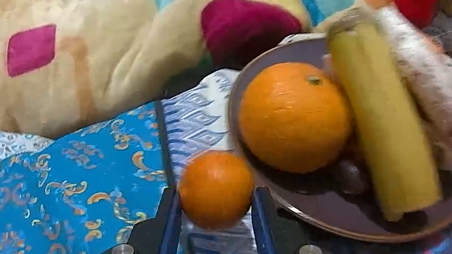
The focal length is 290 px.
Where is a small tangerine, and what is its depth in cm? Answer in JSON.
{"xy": [217, 188], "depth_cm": 10.7}
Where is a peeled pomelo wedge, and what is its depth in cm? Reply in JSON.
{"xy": [430, 72], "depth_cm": 11.6}
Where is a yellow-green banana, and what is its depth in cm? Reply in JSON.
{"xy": [383, 120], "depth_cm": 12.4}
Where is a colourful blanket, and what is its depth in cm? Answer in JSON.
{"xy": [169, 5], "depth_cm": 37.8}
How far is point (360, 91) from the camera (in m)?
0.133
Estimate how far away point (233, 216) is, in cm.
11.1
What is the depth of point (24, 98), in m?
0.359
